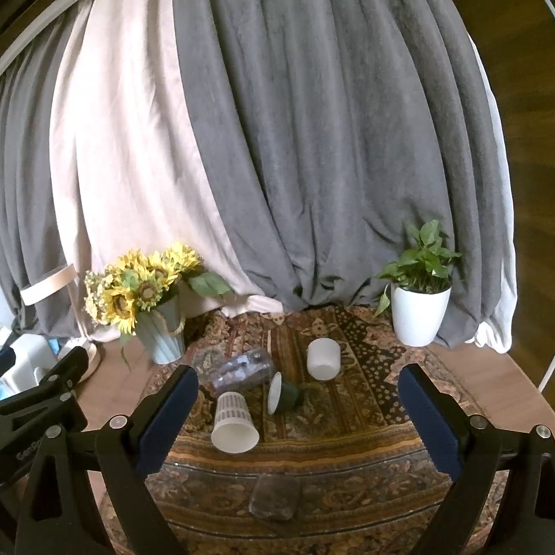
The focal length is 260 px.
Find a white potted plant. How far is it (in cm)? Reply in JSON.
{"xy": [419, 299], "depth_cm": 49.9}
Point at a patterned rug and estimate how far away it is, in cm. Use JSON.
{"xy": [336, 452], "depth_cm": 35.5}
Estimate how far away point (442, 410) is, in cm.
7.3
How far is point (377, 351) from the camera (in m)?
0.578
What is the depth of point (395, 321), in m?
0.588
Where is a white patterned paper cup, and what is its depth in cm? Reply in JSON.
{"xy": [233, 422], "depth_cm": 34.9}
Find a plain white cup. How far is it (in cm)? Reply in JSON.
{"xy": [323, 358], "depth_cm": 49.7}
